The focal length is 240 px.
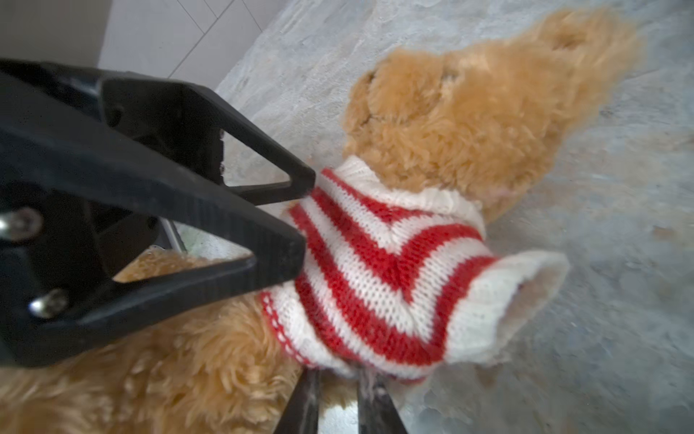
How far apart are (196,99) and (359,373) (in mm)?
131

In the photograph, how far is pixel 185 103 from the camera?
0.378 ft

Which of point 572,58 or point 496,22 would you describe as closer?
point 572,58

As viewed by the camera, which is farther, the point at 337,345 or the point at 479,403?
the point at 479,403

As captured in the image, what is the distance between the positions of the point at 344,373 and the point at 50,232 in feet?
0.307

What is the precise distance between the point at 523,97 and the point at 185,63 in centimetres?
59.2

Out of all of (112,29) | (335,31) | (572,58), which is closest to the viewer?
(572,58)

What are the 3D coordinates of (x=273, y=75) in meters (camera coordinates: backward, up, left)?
(-0.386, 0.235, 0.097)

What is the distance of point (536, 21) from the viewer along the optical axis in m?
0.219

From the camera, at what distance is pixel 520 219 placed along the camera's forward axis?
170 millimetres

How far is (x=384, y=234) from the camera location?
9.0cm

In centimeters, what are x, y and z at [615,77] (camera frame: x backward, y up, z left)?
(-10.1, 6.0, -11.5)

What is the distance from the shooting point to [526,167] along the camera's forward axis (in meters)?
0.106

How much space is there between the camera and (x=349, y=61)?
0.316 metres

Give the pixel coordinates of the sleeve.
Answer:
[518, 300]

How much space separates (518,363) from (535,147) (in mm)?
116

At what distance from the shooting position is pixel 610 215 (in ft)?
0.492

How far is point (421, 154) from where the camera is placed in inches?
4.11
